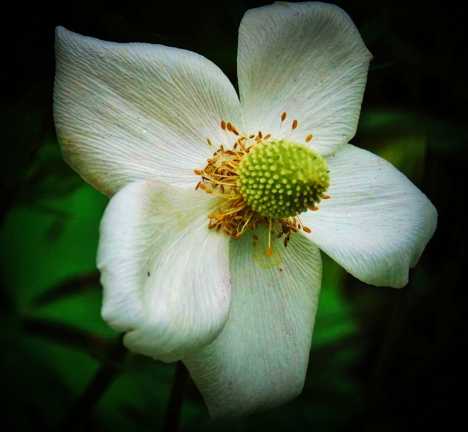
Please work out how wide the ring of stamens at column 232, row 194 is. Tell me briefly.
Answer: About 1.7 cm, judging by the image.
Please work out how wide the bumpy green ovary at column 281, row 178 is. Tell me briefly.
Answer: About 1.1 cm, judging by the image.
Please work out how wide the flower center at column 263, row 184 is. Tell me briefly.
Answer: About 1.6 cm, judging by the image.
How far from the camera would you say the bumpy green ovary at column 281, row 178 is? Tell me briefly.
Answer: It's roughly 9.3 cm from the lens.
